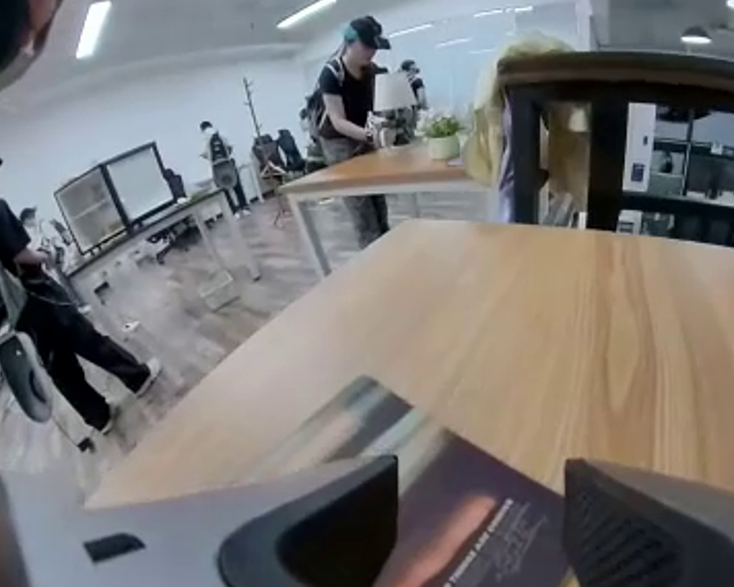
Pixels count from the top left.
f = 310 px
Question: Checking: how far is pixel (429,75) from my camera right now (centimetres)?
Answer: 401.6 cm.

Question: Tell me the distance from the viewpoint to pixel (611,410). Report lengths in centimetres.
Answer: 14.5 cm.

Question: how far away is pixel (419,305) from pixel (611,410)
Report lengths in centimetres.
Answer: 20.2 cm.

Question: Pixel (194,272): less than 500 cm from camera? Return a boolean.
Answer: True

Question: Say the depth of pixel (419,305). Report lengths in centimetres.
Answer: 30.9 cm.

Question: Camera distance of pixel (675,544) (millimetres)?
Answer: 28 mm.

